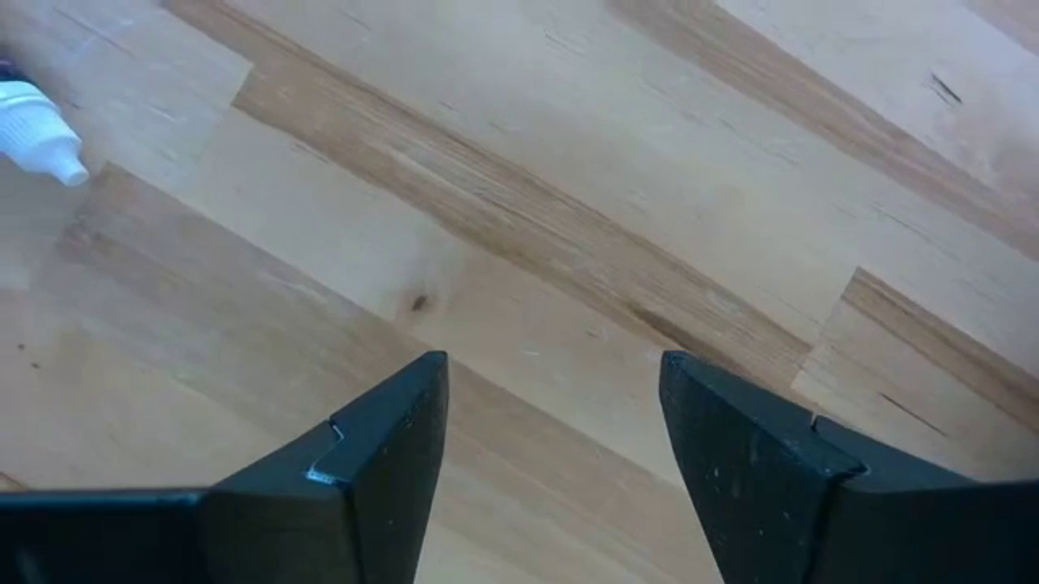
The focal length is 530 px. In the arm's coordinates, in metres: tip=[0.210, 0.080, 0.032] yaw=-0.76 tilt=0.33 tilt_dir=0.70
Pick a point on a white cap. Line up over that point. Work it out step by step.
White cap: at (41, 143)
Going straight down, the gripper lands at: (548, 350)
Offset right in the picture ≈ -0.127 m
Offset up in the picture ≈ 0.055 m
Picture right, in the arm's axes = (cos(yaw), sin(yaw)) = (cos(-0.76), sin(-0.76)) = (0.725, -0.689)
Picture up, in the arm's axes = (-sin(yaw), cos(yaw)) = (0.689, 0.725)
Move = offset right × picture right + offset up × picture up = -0.127 × (0.725, -0.689) + 0.055 × (0.689, 0.725) = (-0.054, 0.127) m
Goal = tip + move = (0.210, 0.080) + (-0.054, 0.127) = (0.156, 0.207) m
Distance to move = √((-0.054)² + 0.127²) = 0.138 m
Lined up before moving (within 0.02 m)? 0.138 ≥ 0.02, so no
